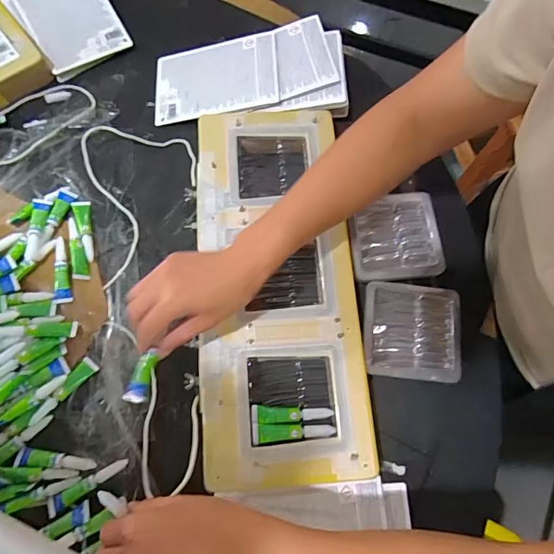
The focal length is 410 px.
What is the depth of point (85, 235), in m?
0.491
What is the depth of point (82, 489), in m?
0.413
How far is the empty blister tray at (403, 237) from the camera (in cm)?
49.1
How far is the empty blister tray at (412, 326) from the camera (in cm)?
46.4
